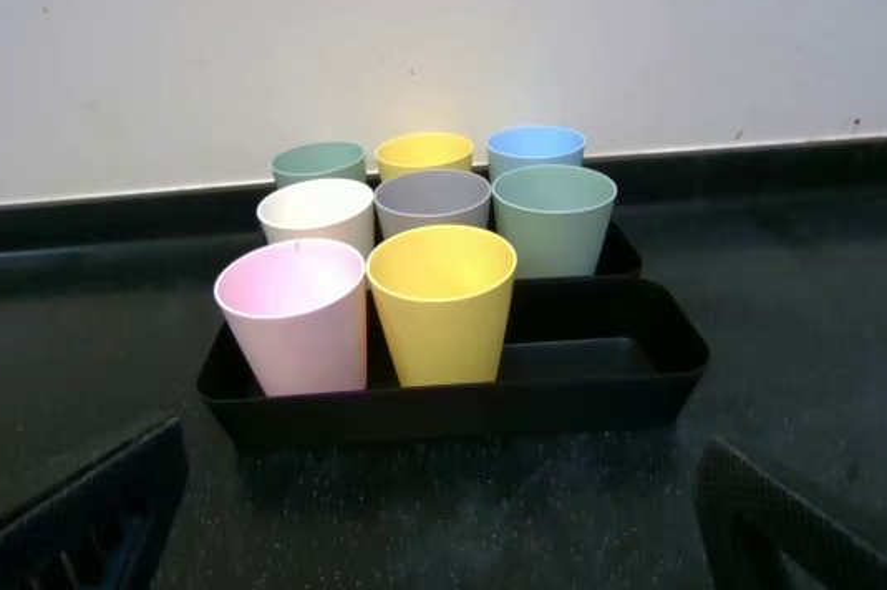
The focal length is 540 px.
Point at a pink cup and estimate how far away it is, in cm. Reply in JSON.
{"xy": [292, 319], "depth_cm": 25.1}
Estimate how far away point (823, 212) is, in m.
0.49
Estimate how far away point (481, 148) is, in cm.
49.8
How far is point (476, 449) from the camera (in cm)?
29.2
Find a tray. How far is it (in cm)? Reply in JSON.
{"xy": [624, 390], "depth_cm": 27.3}
